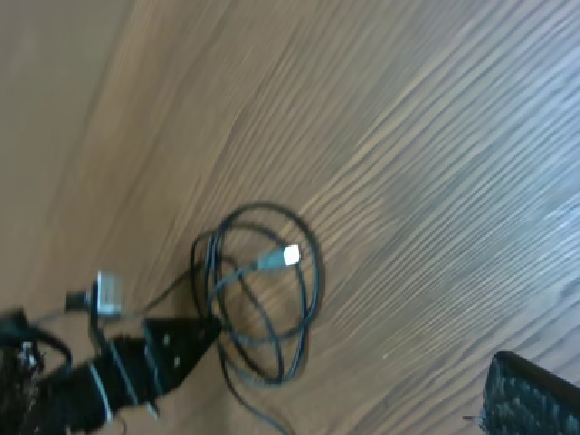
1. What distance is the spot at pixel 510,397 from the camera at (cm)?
Around 9.1 centimeters
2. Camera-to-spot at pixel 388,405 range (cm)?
Around 37.7 centimeters
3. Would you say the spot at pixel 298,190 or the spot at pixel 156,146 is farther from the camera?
The spot at pixel 156,146
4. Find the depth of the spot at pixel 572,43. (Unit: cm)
Around 27.1 centimeters
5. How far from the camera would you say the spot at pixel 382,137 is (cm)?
Around 35.7 centimeters
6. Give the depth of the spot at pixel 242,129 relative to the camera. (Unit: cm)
Around 45.7 centimeters
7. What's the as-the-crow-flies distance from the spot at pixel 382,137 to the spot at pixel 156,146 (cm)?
Around 31.5 centimeters
